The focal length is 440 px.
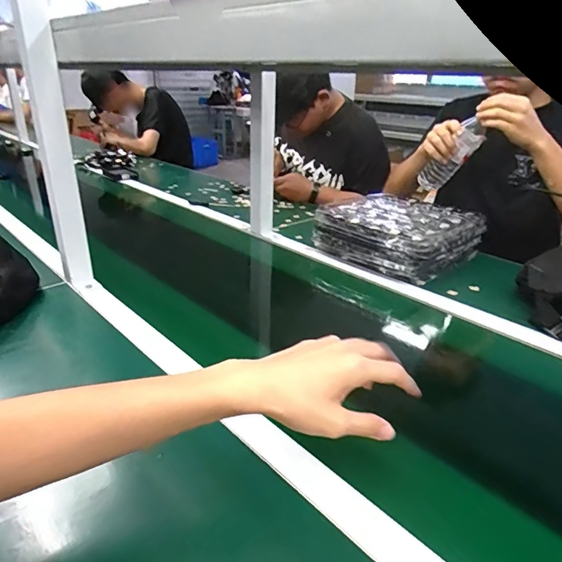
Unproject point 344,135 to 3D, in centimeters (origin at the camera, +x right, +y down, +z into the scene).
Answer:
(20.0, -45.9, 138.0)

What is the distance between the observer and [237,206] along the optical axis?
131.9 centimetres

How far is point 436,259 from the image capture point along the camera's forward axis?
2.826 ft

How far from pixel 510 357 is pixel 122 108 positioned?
7.064 feet

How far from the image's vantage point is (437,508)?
0.431m

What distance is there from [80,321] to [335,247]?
1.752 feet

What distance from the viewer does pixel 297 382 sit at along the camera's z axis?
0.381 metres

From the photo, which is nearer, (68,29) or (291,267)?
(68,29)

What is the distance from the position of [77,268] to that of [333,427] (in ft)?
1.991

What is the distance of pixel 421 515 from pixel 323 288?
2.036 feet

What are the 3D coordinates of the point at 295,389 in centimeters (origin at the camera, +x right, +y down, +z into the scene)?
(1.3, 9.4, 37.9)

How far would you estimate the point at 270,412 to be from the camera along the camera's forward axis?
37.3 cm

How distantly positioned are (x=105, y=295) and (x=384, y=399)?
39.19 inches

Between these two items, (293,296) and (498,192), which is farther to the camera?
(293,296)

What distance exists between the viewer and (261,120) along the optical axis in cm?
95.3

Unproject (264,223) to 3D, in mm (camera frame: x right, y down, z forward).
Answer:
(-39, -140, 1064)

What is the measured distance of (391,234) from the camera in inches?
34.15

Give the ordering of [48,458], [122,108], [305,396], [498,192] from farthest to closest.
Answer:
[122,108], [498,192], [305,396], [48,458]

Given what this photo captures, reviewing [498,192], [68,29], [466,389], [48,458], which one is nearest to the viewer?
[48,458]

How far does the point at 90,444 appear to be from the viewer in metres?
0.328

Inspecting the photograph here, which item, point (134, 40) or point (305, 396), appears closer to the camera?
point (305, 396)

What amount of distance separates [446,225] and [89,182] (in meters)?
1.591

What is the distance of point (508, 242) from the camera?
116.5cm
